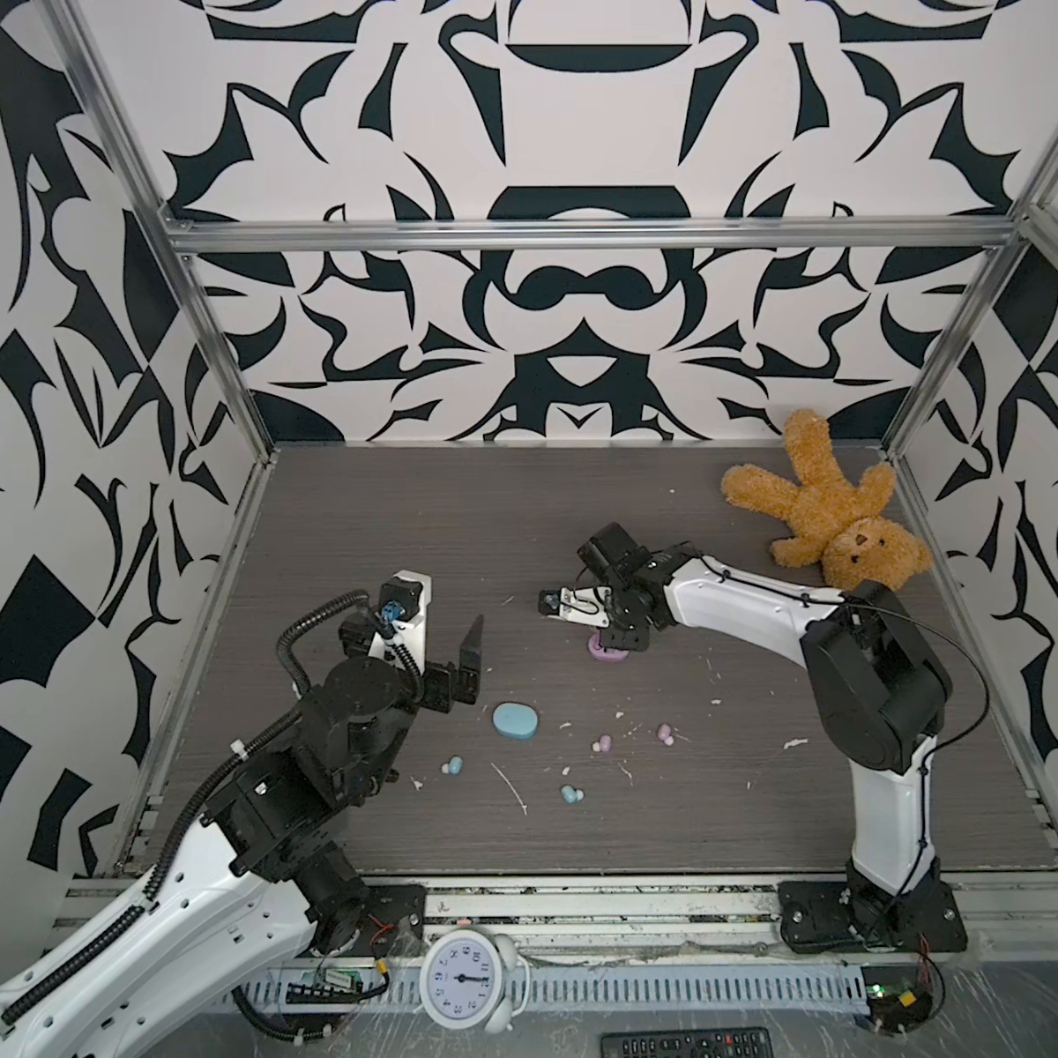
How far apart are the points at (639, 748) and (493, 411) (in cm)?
65.3
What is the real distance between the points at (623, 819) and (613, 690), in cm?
16.8
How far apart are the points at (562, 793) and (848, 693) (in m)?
0.445
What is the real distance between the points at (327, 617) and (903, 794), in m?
0.495
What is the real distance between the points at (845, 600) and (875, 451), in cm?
82.0
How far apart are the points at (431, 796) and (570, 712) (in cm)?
21.1
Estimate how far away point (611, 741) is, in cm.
88.5
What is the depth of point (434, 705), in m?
0.644
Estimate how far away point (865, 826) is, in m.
0.633
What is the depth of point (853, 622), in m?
0.571
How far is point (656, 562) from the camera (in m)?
0.729
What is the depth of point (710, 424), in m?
1.270
